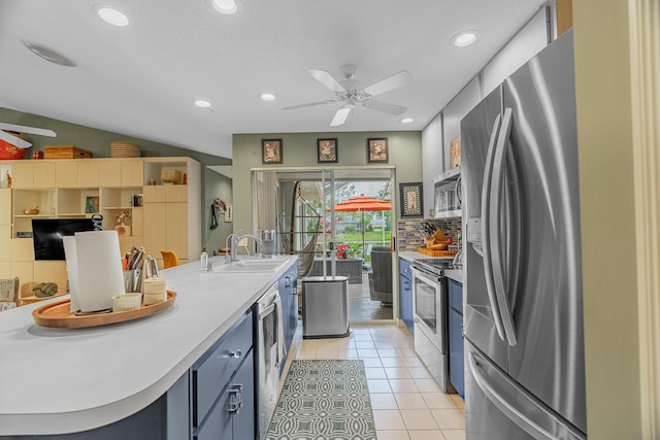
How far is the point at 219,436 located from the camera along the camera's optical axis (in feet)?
3.59

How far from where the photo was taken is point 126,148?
5.09 m

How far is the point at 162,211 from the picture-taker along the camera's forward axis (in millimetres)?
5012

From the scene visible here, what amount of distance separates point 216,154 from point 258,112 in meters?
2.47

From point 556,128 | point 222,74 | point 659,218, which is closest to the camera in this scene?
point 659,218

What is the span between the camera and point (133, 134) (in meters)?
5.19

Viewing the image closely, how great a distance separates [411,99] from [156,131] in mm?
3643

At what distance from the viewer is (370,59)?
244 cm

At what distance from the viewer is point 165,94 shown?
10.3 feet

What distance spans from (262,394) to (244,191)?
9.84 feet

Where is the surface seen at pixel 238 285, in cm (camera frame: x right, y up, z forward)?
(-51, -37, 180)

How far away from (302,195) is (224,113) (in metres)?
1.40

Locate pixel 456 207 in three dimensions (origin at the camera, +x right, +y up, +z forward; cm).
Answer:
(117, 11, 296)

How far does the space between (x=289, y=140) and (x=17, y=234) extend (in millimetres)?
4741

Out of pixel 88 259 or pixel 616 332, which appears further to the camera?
pixel 88 259

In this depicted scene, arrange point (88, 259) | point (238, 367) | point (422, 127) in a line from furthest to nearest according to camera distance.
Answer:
point (422, 127) → point (238, 367) → point (88, 259)

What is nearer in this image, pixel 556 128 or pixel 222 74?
pixel 556 128

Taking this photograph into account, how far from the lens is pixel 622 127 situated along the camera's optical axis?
1.61 ft

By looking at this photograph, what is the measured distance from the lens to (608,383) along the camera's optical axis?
522 millimetres

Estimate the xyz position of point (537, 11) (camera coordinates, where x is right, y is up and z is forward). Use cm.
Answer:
(121, 122, 188)

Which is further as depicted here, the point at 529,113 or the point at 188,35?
the point at 188,35

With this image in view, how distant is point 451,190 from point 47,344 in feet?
9.84

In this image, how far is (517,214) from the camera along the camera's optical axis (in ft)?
3.20
